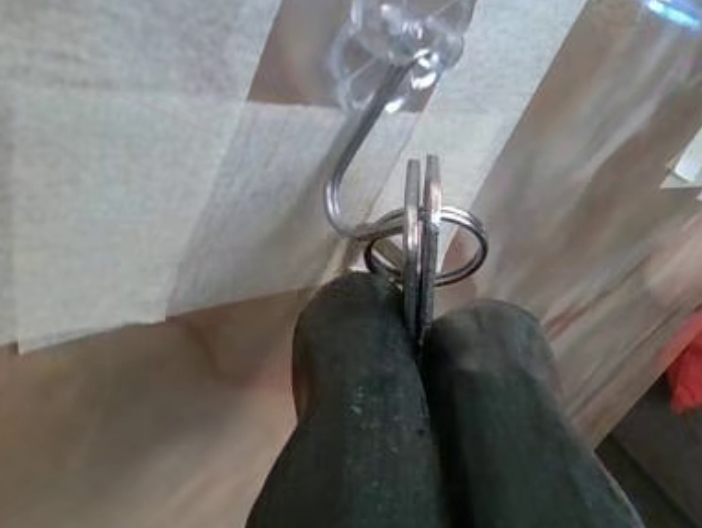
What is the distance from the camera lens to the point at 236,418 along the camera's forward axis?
0.457 ft

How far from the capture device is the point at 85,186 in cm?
8.2

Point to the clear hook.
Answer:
[386, 87]

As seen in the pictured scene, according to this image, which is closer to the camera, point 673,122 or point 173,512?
point 173,512

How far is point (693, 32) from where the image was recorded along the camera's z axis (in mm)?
170

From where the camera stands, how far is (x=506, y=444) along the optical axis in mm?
66

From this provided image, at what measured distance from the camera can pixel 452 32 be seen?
0.107 m

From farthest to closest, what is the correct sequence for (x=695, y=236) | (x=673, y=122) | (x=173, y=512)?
(x=695, y=236)
(x=673, y=122)
(x=173, y=512)

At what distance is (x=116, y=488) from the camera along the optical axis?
0.419 feet

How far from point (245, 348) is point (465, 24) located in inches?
2.42

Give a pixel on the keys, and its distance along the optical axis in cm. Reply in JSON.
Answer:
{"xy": [419, 234], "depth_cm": 10.4}

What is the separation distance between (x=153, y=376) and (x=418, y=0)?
2.59 inches

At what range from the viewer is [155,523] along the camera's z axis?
0.148 metres

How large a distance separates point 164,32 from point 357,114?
34 millimetres

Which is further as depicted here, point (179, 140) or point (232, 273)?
point (232, 273)

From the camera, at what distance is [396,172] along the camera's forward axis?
120mm

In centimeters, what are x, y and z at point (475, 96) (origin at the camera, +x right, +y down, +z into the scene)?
(2.0, -2.7, 12.1)

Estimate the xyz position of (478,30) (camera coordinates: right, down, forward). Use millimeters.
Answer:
(19, -34, 110)
